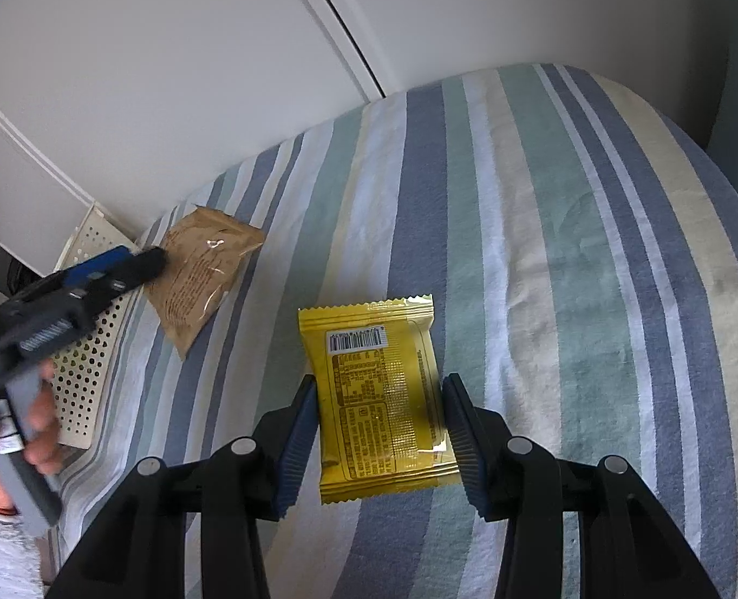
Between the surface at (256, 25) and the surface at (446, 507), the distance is 35.3 cm.
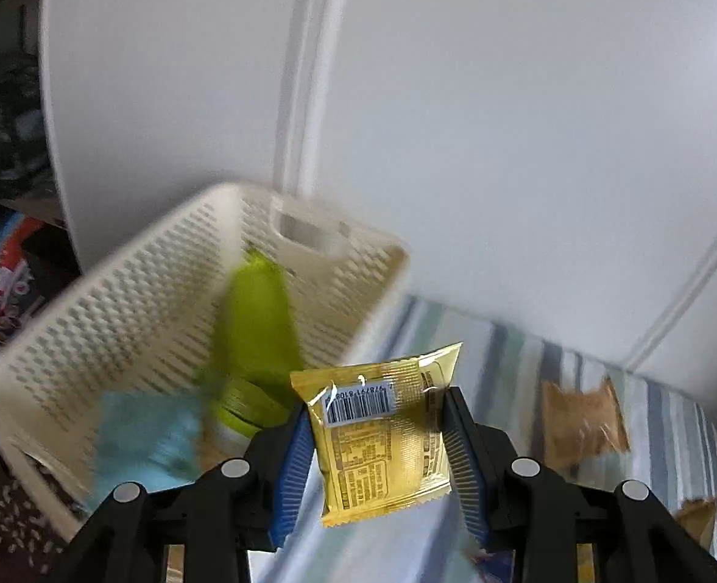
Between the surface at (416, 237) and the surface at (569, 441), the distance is 24.1 cm.
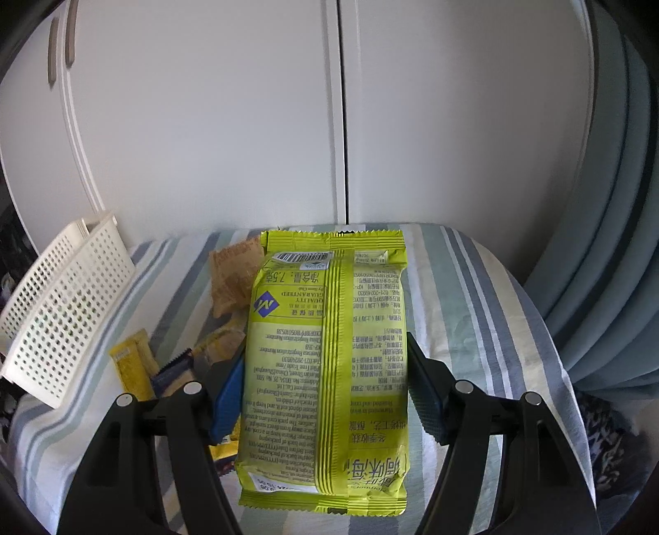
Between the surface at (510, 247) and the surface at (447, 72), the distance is 33.2 cm.
